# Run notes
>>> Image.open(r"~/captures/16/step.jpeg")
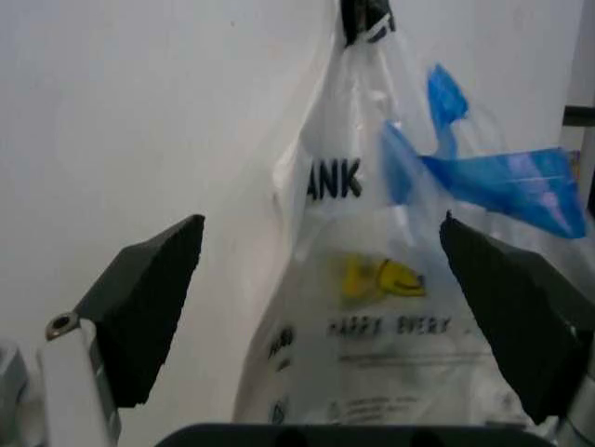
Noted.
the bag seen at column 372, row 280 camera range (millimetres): 352
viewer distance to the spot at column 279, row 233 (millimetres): 315
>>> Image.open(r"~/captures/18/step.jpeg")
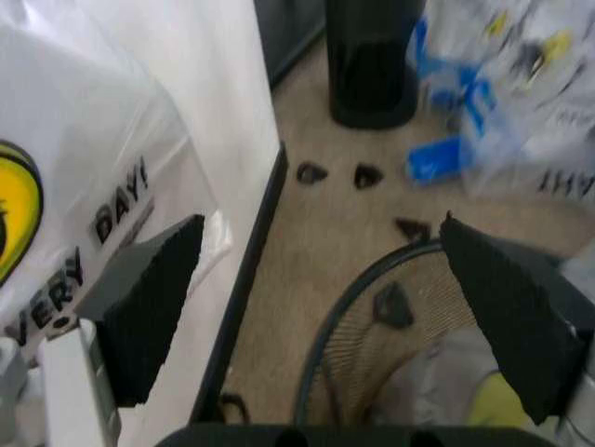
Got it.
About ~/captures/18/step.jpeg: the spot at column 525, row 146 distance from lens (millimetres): 534
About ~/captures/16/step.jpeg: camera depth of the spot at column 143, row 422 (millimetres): 288
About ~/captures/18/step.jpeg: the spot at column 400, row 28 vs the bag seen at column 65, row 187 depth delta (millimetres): 463
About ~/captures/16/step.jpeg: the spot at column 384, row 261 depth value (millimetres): 351
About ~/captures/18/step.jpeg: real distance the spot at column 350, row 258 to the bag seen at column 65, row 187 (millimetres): 457
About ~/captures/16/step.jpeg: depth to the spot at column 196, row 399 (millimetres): 309
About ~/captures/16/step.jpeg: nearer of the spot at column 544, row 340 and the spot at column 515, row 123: spot at column 544, row 340
